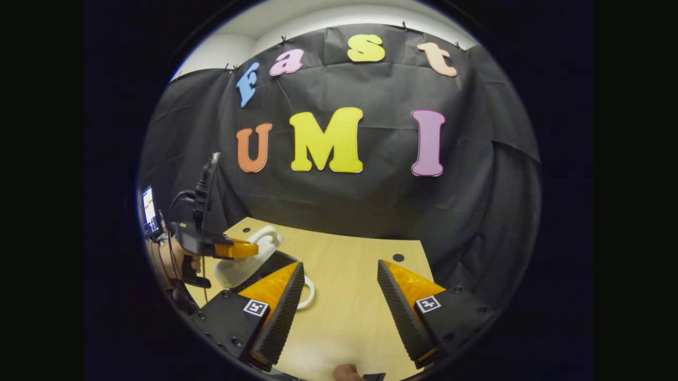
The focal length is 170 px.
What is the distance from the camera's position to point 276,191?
2.899ft

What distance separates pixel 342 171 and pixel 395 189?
0.24 m

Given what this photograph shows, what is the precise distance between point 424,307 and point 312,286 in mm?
539

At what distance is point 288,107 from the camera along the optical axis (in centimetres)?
69.7

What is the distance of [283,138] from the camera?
2.525 ft

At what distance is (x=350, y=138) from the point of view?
66.4 cm

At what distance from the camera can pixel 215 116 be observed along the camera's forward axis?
81.5 centimetres

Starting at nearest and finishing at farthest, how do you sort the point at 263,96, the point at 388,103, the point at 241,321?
1. the point at 241,321
2. the point at 388,103
3. the point at 263,96

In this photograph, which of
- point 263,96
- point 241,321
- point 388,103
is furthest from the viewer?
point 263,96

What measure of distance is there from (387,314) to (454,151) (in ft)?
2.54

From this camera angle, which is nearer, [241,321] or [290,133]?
[241,321]

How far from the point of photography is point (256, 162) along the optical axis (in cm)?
85.5

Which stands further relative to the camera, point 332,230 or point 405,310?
point 332,230

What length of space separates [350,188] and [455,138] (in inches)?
21.57

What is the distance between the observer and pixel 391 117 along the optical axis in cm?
59.1

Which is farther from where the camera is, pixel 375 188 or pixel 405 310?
pixel 375 188

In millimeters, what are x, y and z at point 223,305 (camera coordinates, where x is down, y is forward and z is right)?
(62, 65, -62)

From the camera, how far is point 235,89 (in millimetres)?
730

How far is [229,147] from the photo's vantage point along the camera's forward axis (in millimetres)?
888

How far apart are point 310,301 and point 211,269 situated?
456 mm

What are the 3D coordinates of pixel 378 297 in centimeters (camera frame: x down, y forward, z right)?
(34.8, 50.1, 14.6)

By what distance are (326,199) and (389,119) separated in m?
0.49

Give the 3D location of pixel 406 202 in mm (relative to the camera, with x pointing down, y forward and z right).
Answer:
(-22, 734, 314)
